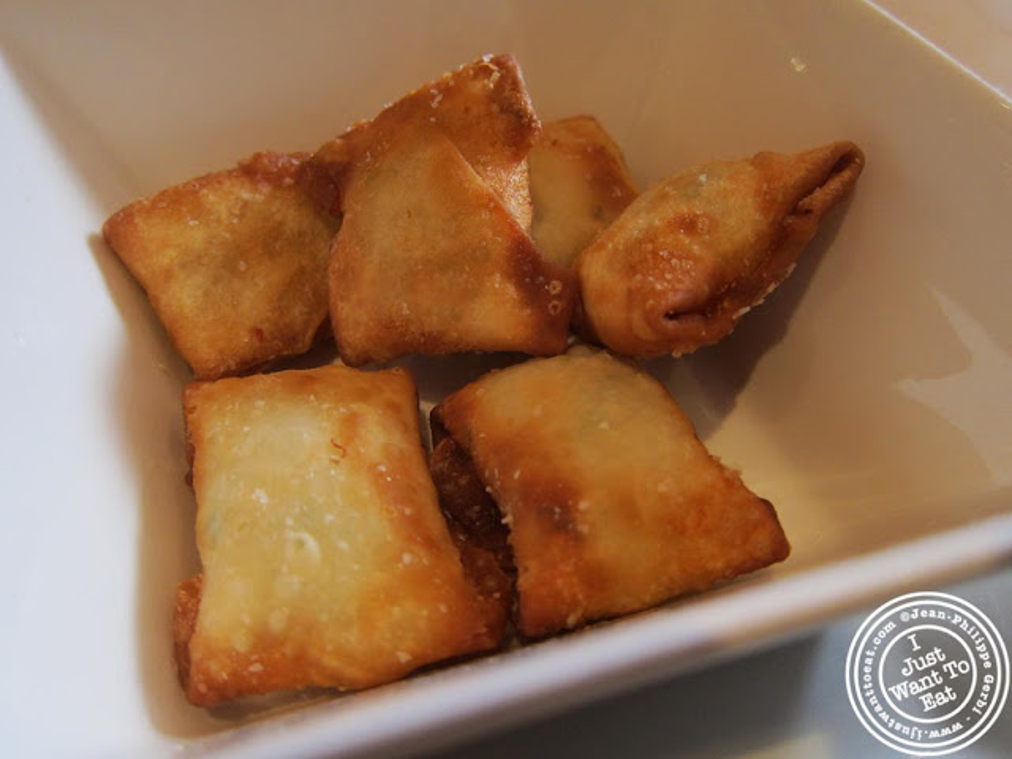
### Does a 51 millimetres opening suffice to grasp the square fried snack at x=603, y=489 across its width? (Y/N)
Y

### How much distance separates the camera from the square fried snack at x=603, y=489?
188 millimetres

